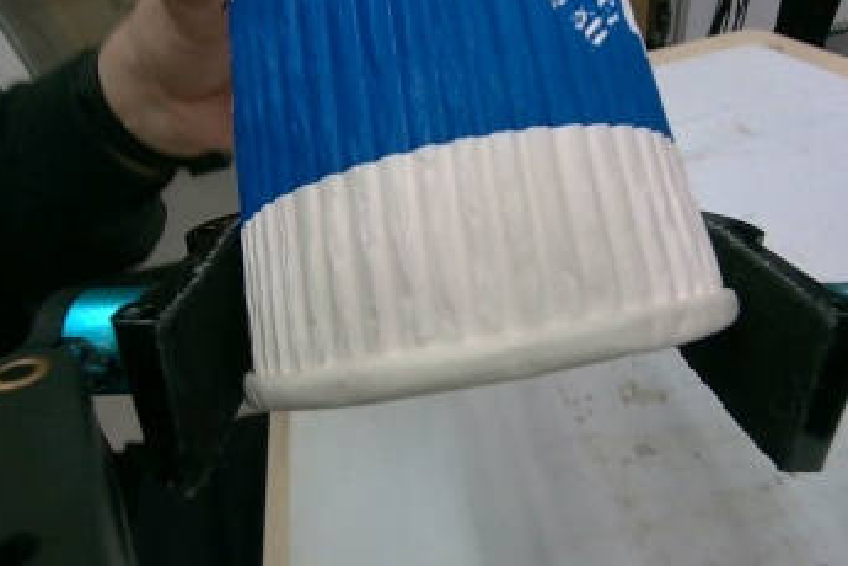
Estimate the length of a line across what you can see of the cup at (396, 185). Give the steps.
Real span ≈ 6.5 cm
Opposite edges: (242, 193), (684, 173)
Span in pixels = √((684 − 242)² + (193 − 173)²) = 442 px
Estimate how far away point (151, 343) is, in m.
0.070
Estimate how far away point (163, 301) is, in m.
0.074
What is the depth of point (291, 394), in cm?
7.1
